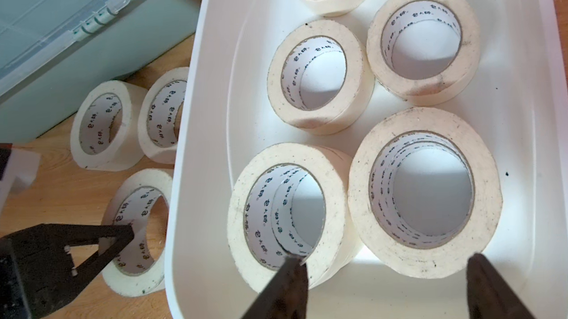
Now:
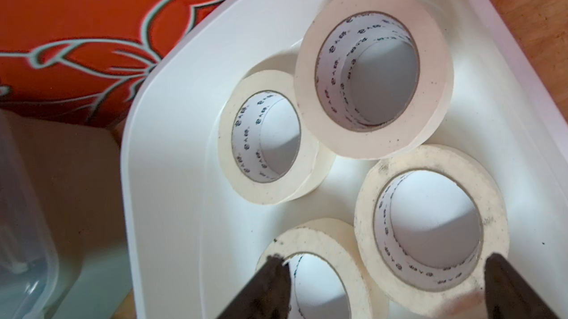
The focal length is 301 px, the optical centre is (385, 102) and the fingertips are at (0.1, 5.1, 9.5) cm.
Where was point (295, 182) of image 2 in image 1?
out of view
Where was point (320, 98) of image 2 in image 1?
out of view
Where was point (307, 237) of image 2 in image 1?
[331, 26]
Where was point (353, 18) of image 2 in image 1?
out of view
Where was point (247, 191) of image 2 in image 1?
out of view
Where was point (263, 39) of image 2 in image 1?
out of view
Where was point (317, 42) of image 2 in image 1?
out of view
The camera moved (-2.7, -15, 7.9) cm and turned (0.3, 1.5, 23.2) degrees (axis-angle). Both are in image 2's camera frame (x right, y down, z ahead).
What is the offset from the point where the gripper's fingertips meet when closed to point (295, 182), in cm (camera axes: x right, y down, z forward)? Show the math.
In image 1: out of view, so can't triangulate
Estimated depth ≈ 26.3 cm
Right of the camera ≈ -7.9 cm
Down from the camera ≈ 6.5 cm
From the fingertips = (right, down, depth) - fingertips = (-7.9, 6.5, 26.3) - (0.1, 5.1, 9.5) = (-8.0, 1.4, 16.8) cm
Between the fingers? no
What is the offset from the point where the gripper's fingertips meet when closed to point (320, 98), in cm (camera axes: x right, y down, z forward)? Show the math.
In image 1: out of view, so can't triangulate
Estimated depth ≈ 22.5 cm
Right of the camera = (x - centre x) * depth / focal length = (320 - 385) * 22.5 / 301 = -4.9 cm
Down from the camera = (y - centre y) * depth / focal length = (98 - 102) * 22.5 / 301 = -0.3 cm
From the fingertips = (right, down, depth) - fingertips = (-4.9, -0.3, 22.5) - (0.1, 5.1, 9.5) = (-5.0, -5.4, 13.0) cm
Between the fingers? no
